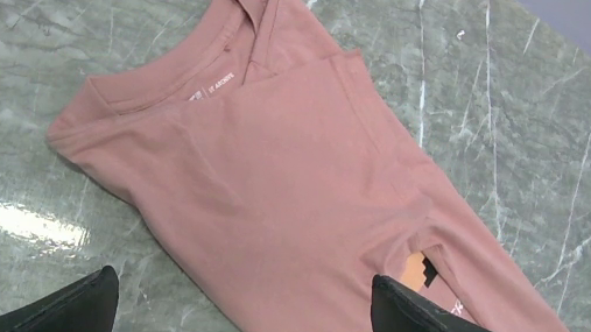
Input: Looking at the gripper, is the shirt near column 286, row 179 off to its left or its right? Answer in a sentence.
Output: Compared with the jaws, the shirt near column 286, row 179 is off to the right.
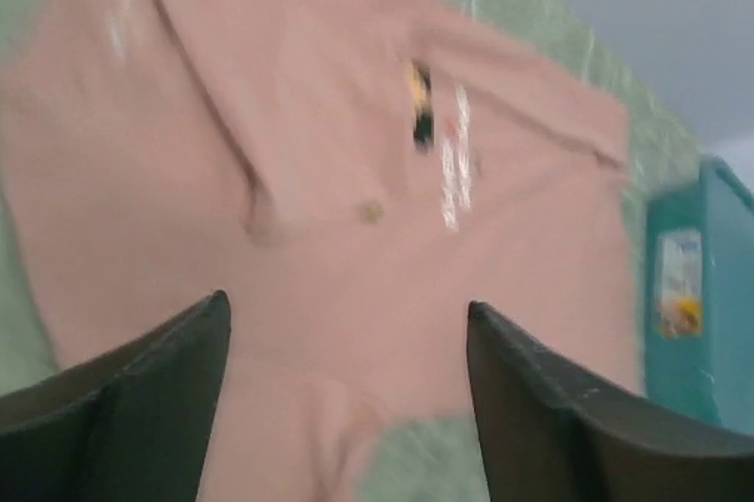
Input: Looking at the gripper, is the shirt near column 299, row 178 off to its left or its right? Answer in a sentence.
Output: Compared with the jaws, the shirt near column 299, row 178 is off to the left.
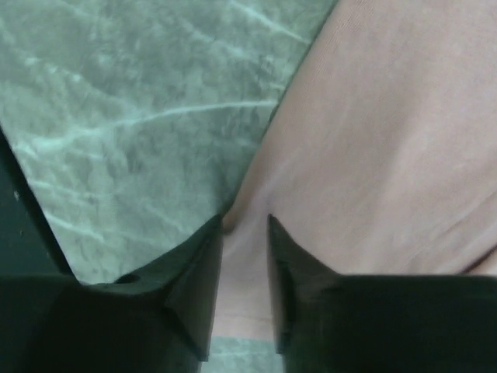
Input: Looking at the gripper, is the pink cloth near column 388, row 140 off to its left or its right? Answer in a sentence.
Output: Compared with the jaws, the pink cloth near column 388, row 140 is off to the right.
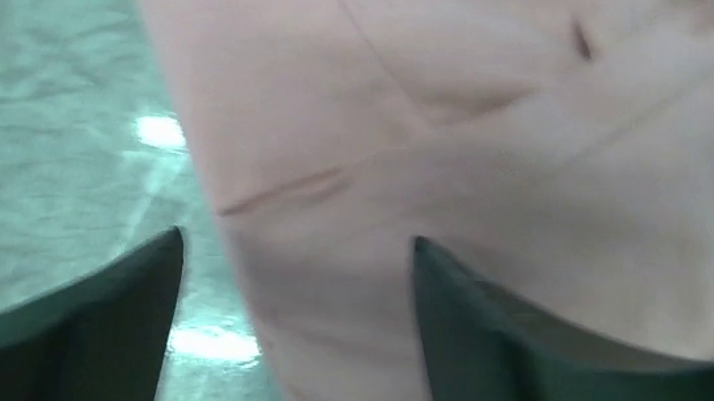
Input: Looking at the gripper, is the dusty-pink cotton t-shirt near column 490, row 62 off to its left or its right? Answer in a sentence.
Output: Compared with the jaws, the dusty-pink cotton t-shirt near column 490, row 62 is off to the right.
